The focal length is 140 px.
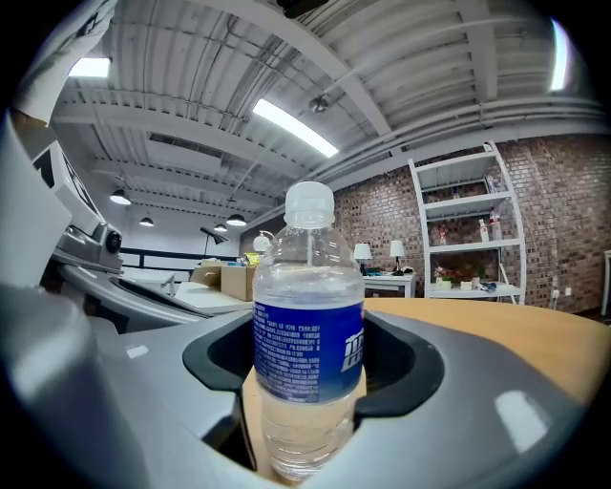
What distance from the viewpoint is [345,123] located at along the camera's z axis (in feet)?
5.971

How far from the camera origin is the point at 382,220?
2100mm

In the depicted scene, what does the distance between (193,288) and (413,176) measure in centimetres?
205.5

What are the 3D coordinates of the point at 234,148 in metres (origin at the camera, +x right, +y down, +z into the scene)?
(-1.213, -1.564, 2.008)

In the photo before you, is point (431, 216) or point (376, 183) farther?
point (376, 183)

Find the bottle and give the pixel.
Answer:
(307, 353)

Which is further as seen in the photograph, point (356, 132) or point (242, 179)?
point (242, 179)

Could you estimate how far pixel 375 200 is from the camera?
2.204 m

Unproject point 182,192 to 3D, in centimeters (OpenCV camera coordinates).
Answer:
(-401.9, -160.7, 366.9)

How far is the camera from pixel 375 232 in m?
2.170

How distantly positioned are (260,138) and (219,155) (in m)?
0.821

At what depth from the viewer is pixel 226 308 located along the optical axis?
452 mm

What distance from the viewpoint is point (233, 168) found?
2.644 metres

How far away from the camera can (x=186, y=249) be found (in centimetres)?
452.5

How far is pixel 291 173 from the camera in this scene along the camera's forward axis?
110.92 inches

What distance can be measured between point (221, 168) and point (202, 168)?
41.9 cm

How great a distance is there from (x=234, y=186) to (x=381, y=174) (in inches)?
146.44

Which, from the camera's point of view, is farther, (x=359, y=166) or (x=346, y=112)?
(x=359, y=166)
